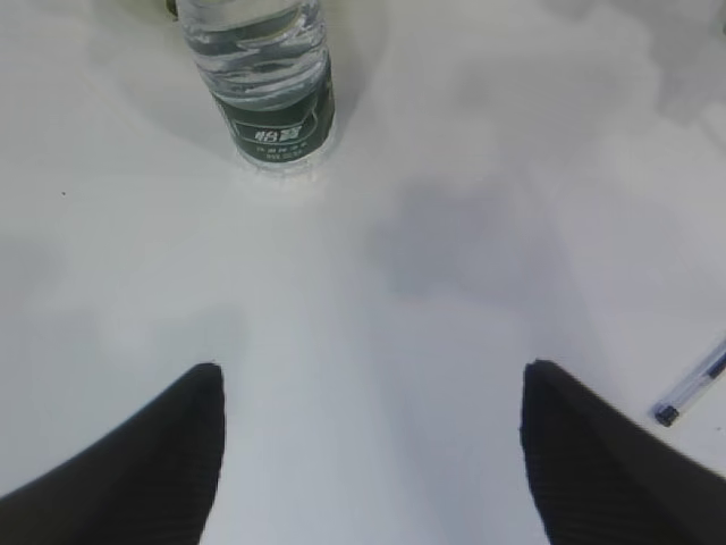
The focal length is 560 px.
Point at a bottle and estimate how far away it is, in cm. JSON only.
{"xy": [258, 50], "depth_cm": 22.6}
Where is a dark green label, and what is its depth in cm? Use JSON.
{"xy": [276, 135], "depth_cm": 27.8}
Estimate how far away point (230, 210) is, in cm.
32.8
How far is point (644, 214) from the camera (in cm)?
32.7
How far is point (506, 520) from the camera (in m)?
0.280
